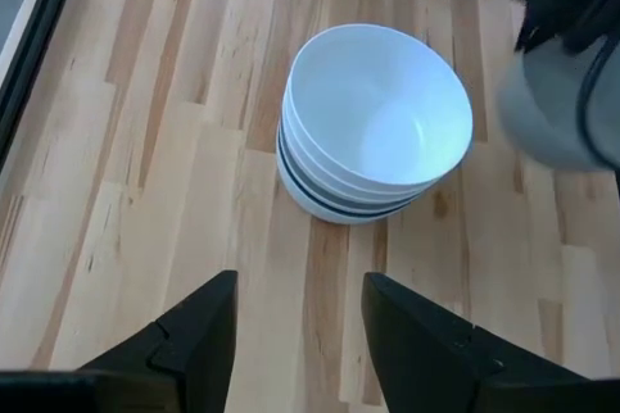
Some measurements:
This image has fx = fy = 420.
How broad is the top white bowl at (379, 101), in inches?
6.2 in
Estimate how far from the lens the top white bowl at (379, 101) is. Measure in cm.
38.2 cm
